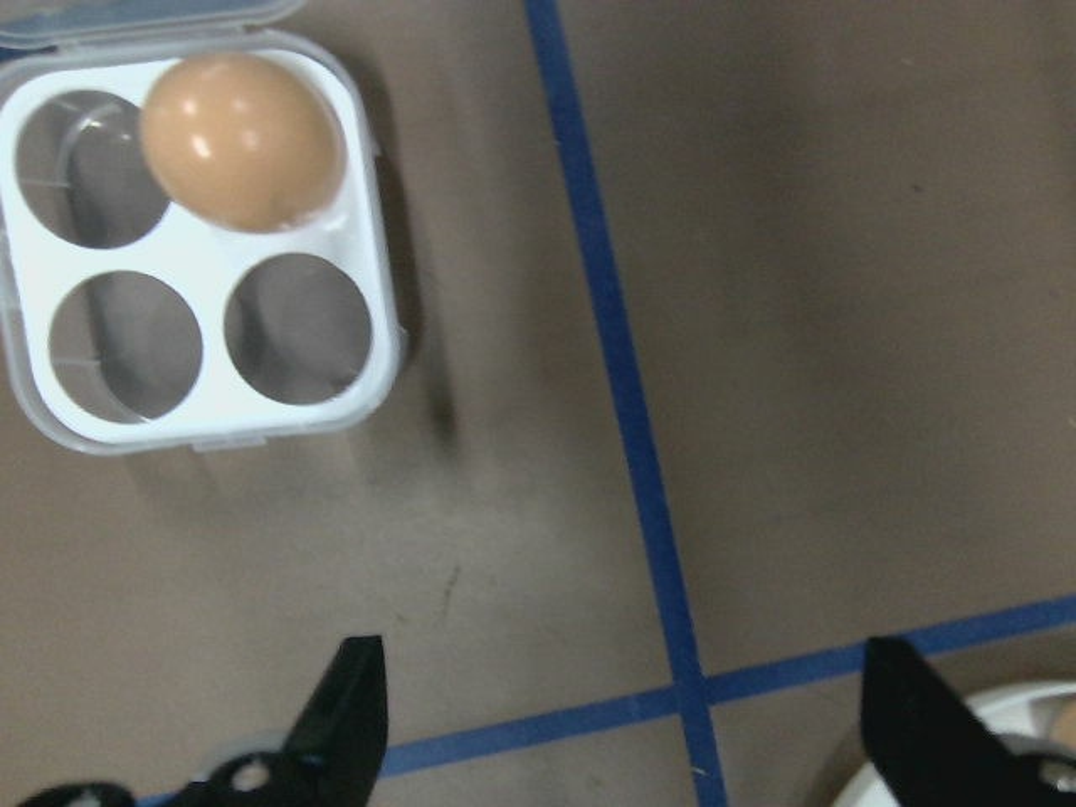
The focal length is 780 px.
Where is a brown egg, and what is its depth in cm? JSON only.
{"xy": [241, 142], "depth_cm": 17.9}
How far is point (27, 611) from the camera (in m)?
0.247
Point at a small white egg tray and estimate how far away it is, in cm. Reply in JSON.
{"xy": [199, 259], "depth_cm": 20.9}
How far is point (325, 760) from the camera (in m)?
0.109
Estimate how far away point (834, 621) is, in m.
0.257
